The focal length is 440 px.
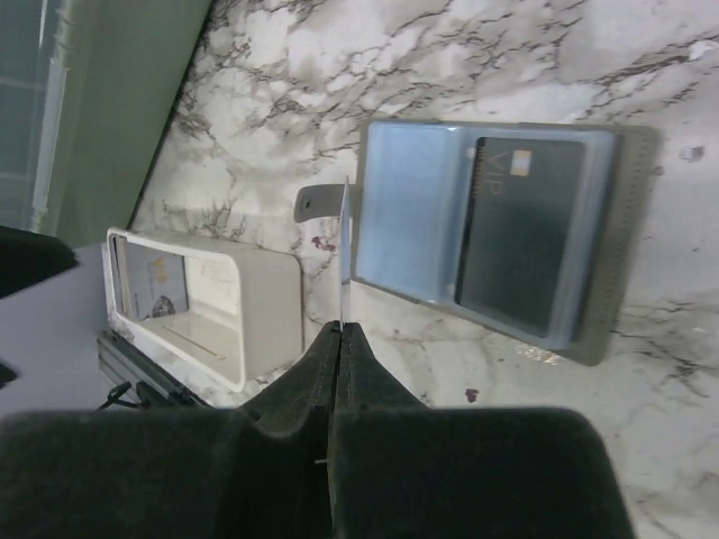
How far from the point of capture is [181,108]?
441mm

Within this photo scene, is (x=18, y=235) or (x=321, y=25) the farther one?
(x=321, y=25)

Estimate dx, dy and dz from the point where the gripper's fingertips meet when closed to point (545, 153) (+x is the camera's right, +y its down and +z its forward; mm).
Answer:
(84, -71, 39)

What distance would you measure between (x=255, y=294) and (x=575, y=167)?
0.22 metres

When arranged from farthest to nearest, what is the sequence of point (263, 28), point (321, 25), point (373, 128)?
1. point (263, 28)
2. point (321, 25)
3. point (373, 128)

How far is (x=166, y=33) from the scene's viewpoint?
14.41 inches

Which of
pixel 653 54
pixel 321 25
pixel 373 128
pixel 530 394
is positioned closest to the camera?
pixel 653 54

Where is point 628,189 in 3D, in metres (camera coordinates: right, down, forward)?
(0.109, -0.034, 0.179)

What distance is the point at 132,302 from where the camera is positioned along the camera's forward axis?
44.8 centimetres

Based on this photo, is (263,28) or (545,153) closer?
(545,153)

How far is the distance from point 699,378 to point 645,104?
0.368 ft

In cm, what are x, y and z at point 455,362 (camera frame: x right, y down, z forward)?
(5.3, 5.2, 25.5)

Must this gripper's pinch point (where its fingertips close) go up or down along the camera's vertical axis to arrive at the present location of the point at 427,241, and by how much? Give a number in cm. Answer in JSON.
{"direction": "up", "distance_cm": 3.6}

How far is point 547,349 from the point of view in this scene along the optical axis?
21.6 centimetres

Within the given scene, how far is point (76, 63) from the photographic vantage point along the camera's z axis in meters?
0.33

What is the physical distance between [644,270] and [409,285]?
0.385 ft

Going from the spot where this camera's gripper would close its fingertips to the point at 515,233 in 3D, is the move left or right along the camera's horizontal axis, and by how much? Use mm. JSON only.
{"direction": "right", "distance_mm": 76}

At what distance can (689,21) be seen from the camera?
0.16 meters

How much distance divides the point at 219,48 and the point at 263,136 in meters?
0.10

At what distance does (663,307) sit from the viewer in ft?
0.59

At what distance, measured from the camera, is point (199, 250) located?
323 millimetres

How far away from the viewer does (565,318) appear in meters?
0.19

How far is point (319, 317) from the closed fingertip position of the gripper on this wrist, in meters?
0.19

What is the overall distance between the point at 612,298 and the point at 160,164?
47.3 cm

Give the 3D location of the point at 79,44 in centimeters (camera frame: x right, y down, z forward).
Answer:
(-21.0, -16.9, 32.2)

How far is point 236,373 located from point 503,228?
224 mm

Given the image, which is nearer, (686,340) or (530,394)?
(686,340)
